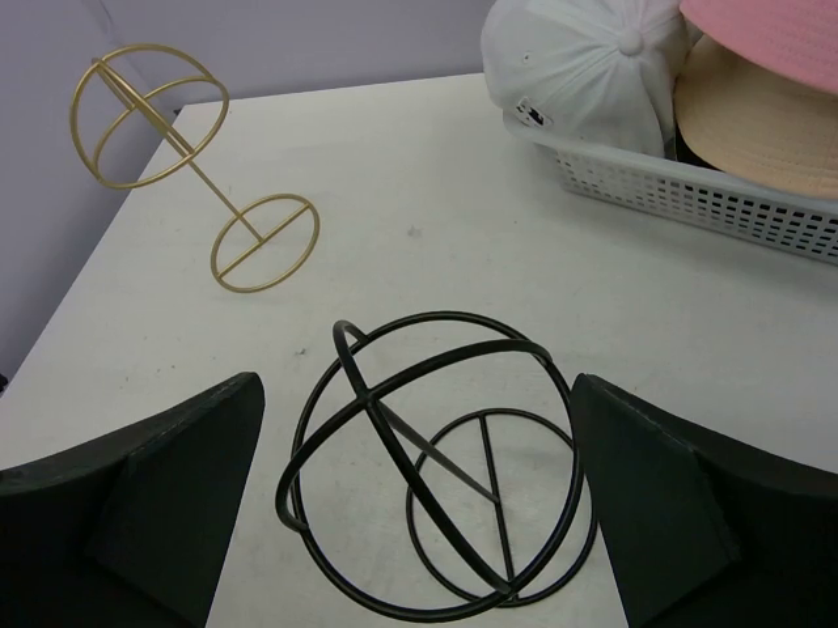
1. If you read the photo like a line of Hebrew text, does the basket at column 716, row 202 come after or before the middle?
Before
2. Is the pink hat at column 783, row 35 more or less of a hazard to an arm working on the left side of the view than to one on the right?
Less
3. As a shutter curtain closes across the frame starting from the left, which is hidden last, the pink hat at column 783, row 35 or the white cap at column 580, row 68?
The pink hat
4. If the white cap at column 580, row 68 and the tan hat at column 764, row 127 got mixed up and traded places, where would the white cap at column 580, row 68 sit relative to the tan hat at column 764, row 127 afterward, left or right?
Right
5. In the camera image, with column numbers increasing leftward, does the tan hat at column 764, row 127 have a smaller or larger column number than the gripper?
Smaller
